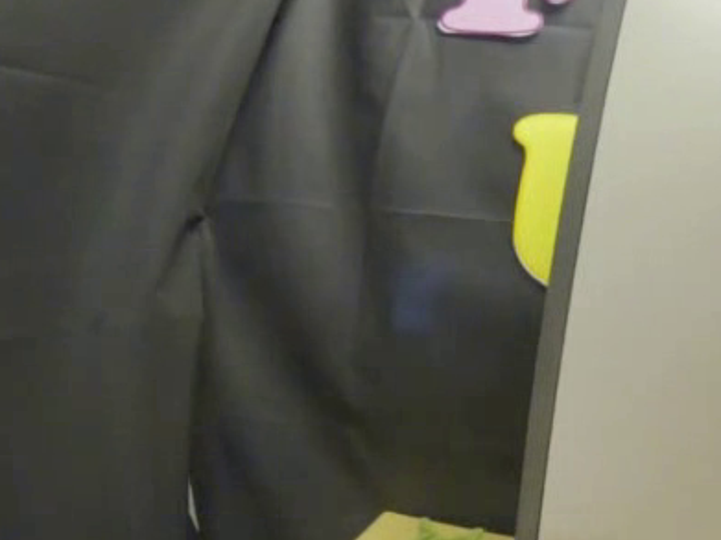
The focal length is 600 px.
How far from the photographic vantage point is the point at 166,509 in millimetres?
889

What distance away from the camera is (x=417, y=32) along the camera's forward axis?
3.333ft

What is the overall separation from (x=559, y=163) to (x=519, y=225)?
132mm

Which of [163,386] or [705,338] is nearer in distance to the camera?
[705,338]

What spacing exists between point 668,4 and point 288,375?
875mm

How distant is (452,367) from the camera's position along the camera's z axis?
0.958 metres

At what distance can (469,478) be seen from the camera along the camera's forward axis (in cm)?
96.4

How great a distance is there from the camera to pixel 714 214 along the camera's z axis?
33.5cm

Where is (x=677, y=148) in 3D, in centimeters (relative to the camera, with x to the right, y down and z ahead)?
(20.2, -10.0, 34.7)

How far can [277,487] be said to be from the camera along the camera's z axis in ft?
3.414

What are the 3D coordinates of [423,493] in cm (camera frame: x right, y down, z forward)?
(9.2, 45.2, 100.1)

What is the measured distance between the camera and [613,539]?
14.40 inches

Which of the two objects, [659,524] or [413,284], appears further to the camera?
[413,284]

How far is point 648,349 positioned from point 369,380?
0.697 metres

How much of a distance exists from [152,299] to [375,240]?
0.388m

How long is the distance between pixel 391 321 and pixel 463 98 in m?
0.442

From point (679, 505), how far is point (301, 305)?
76.7 centimetres

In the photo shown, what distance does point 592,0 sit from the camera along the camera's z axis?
3.102ft

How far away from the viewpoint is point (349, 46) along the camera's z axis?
3.451 ft

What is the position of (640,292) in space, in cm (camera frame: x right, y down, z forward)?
(18.4, 1.4, 35.7)

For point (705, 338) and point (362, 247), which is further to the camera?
point (362, 247)
